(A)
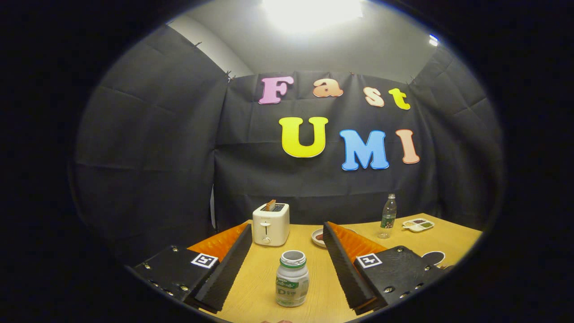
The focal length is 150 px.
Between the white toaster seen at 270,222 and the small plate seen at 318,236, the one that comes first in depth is the white toaster.
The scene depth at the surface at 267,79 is 39.9 inches.
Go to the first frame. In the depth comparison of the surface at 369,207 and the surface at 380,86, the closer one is the surface at 369,207.
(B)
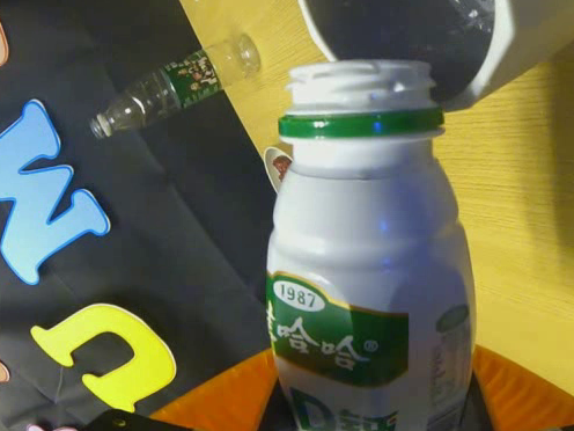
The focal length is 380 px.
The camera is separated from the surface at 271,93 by 18.3 inches.
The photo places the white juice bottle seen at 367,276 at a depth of 3.0 inches.
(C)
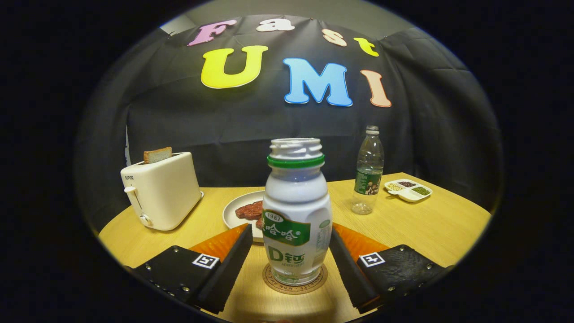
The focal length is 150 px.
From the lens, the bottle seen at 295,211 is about 3.3 inches away.
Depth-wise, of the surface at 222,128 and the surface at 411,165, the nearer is the surface at 222,128.
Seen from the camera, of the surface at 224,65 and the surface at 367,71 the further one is the surface at 367,71.
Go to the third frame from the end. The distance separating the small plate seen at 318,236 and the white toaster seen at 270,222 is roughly 9.3 inches.
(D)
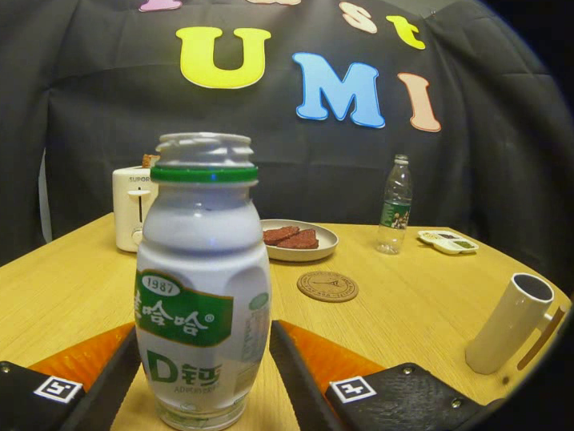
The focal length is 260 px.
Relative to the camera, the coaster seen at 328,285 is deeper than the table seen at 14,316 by 7.9 inches.
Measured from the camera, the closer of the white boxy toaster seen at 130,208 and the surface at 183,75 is the white boxy toaster seen at 130,208.
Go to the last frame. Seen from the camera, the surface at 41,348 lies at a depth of 4.6 inches.
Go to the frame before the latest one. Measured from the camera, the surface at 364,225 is 9.5 inches away.
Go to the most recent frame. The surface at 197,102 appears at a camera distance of 26.7 inches.
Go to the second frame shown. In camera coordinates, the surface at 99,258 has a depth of 29.3 inches.
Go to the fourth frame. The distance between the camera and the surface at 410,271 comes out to 16.1 inches.
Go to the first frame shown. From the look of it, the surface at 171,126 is 21.8 inches from the camera.
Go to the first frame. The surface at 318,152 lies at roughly 34.2 inches from the camera.
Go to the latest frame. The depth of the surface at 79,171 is 23.8 inches.
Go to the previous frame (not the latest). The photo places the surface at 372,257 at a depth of 2.5 inches.
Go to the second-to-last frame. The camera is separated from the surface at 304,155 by 3.5 inches.
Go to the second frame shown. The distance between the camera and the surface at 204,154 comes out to 30.0 inches.
